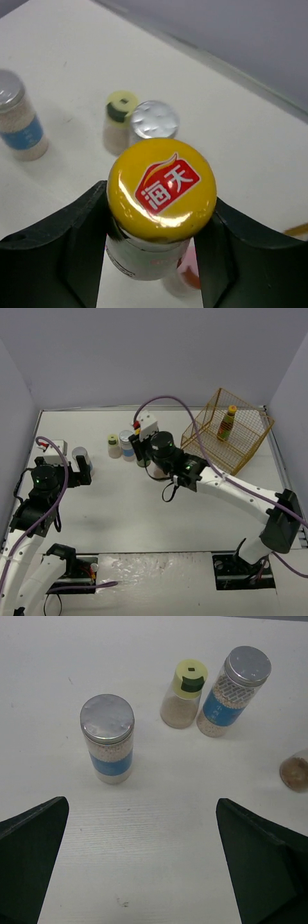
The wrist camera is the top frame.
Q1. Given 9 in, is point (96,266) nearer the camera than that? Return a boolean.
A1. true

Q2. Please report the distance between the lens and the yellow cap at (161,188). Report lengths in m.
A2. 0.095 m

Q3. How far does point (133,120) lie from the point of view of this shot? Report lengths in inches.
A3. 12.7 in

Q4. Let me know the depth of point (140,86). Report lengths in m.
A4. 0.531 m

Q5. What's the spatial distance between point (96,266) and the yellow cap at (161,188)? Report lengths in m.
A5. 0.047 m

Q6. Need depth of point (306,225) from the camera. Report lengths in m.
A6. 0.414 m

